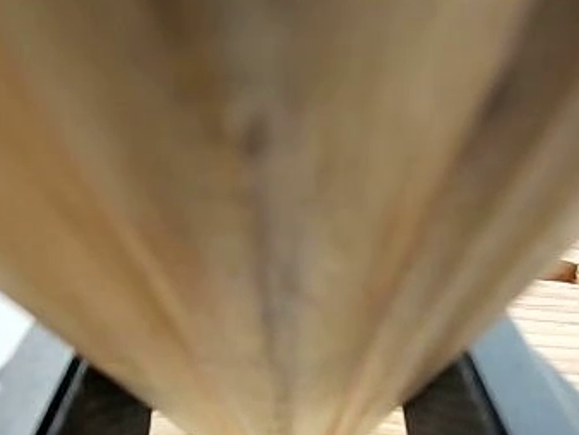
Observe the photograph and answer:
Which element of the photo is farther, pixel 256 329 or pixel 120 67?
pixel 256 329

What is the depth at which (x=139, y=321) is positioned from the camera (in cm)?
5.8

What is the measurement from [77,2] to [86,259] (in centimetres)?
2.5

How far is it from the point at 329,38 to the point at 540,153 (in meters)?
0.021

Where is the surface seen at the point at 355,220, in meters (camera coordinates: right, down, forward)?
(0.006, 0.000, 0.049)

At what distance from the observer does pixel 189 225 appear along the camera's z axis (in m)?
0.048

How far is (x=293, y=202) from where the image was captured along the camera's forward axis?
47mm

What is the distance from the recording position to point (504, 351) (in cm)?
6.6

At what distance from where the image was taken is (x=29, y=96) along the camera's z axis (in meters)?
0.039

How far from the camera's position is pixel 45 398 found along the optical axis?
0.197ft

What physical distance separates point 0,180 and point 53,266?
11 mm

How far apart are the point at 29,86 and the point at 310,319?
35 mm

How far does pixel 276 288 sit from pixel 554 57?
3.2 centimetres

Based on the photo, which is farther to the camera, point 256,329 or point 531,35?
point 256,329

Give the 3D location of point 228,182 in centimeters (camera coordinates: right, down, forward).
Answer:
(-0.5, -0.3, 4.5)

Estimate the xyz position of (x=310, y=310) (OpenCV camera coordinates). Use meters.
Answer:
(0.002, 0.010, 0.057)

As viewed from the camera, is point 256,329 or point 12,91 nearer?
point 12,91

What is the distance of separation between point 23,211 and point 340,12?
0.032 meters

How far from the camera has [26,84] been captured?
1.52 inches

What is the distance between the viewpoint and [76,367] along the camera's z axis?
0.064m

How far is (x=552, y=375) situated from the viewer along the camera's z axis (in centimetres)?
6.4
